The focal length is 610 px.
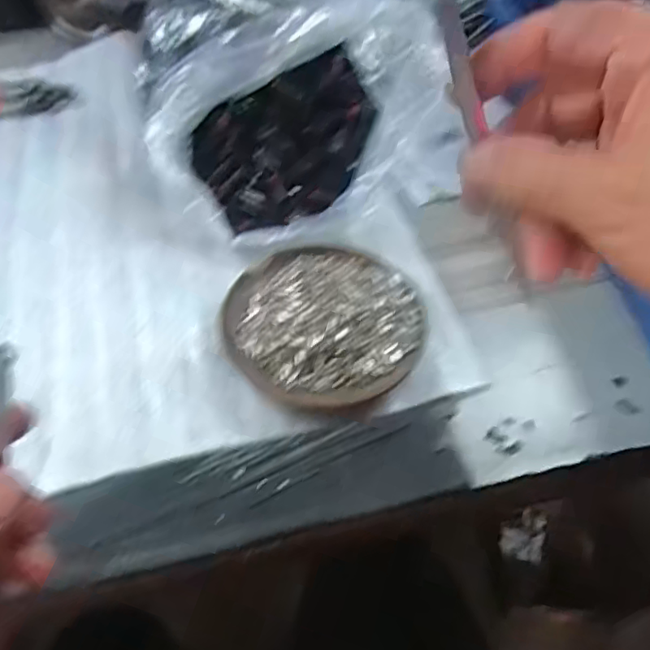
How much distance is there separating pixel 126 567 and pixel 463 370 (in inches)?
7.96

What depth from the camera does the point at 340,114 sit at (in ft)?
1.436

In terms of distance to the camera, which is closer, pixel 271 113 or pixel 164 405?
pixel 164 405

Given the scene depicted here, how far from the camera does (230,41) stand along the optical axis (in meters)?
0.401

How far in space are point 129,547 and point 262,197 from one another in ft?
0.770

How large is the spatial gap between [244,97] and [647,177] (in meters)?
0.324

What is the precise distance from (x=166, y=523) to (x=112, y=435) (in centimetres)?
6.1

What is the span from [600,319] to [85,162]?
1.243 feet

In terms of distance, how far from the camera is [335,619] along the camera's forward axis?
420mm

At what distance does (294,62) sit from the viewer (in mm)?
424

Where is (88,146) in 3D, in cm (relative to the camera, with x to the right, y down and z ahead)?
(-18.4, -13.9, 47.6)

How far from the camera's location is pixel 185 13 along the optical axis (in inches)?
17.36

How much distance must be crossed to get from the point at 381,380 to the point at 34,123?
0.367 m

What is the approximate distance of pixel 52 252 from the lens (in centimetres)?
40.3

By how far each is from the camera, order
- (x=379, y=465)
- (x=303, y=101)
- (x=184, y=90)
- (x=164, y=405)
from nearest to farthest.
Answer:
(x=379, y=465) → (x=164, y=405) → (x=184, y=90) → (x=303, y=101)

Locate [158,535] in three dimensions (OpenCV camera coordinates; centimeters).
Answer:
(-7.8, 9.9, 28.6)

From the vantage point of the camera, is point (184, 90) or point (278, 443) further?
point (184, 90)

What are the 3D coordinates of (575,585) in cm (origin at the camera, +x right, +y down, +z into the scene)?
(35.7, 37.1, 87.0)

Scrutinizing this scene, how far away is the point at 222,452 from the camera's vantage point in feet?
1.011

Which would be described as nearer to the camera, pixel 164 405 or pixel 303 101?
pixel 164 405

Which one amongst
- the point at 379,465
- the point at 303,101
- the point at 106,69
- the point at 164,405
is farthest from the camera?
the point at 106,69

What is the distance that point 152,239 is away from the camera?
41.0 centimetres

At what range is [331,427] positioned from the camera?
1.037 feet
